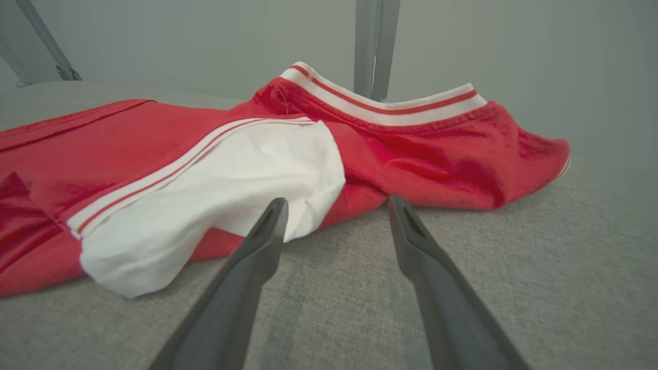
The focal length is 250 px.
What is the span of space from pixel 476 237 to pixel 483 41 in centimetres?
38.1

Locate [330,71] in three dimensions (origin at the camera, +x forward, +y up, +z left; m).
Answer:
(0.499, 0.228, -0.006)

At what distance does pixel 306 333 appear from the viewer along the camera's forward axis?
0.104 metres

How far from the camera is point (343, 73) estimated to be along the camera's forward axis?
494 mm

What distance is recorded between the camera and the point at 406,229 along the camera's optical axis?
0.281ft

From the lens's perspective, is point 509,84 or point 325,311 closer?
point 325,311

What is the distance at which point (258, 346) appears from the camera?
4.09 inches

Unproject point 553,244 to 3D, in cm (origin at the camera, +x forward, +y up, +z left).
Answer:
(12.3, -2.9, -11.3)

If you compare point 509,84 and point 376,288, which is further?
point 509,84

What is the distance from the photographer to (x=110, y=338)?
0.109 meters

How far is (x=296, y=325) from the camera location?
10.7 cm

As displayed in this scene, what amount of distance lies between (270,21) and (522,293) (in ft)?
1.751

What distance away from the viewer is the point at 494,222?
138 mm

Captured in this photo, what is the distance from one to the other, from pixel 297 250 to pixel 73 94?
15.11 inches

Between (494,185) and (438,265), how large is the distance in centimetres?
10.3

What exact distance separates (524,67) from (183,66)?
694 mm

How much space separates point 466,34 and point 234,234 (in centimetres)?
43.9

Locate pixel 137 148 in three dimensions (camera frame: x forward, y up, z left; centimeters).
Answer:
(18.8, 2.9, 14.4)

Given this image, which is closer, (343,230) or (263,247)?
(263,247)

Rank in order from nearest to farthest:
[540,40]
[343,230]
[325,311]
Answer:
[325,311] → [343,230] → [540,40]

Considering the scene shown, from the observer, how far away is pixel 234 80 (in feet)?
1.926

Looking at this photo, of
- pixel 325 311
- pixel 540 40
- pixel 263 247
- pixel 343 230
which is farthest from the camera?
pixel 540 40

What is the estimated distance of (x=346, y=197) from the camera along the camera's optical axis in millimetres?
144
